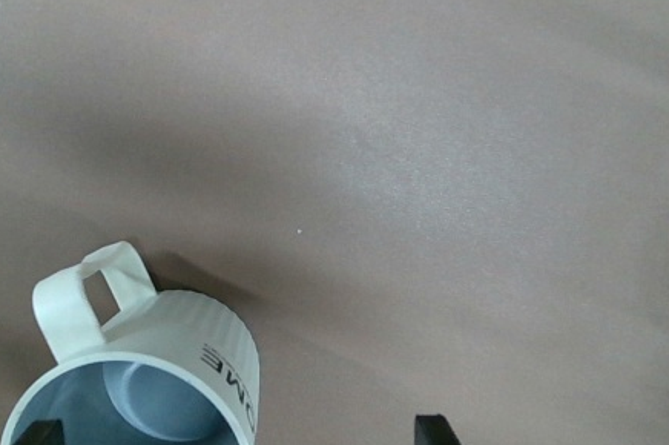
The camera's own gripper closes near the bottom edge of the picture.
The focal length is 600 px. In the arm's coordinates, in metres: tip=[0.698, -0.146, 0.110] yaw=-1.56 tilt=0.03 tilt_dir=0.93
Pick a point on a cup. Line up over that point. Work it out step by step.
Cup: at (141, 438)
Where the gripper would land: (261, 312)
Gap right in the image ≈ -0.054 m
Gap up in the image ≈ -0.051 m
Image right, in the arm's axes = (cos(yaw), sin(yaw)) = (cos(-1.56), sin(-1.56)) = (0.011, -1.000)
Image up, in the arm's axes = (-sin(yaw), cos(yaw)) = (1.000, 0.011)
Move = gap right × image right + gap up × image up = -0.054 × (0.011, -1.000) + (-0.051) × (1.000, 0.011) = (-0.052, 0.053) m
Goal = tip + move = (0.698, -0.146) + (-0.052, 0.053) = (0.646, -0.093) m
Distance to move = √((-0.052)² + 0.053²) = 0.074 m
Already lined up (within 0.02 m)? 0.074 ≥ 0.02, so no
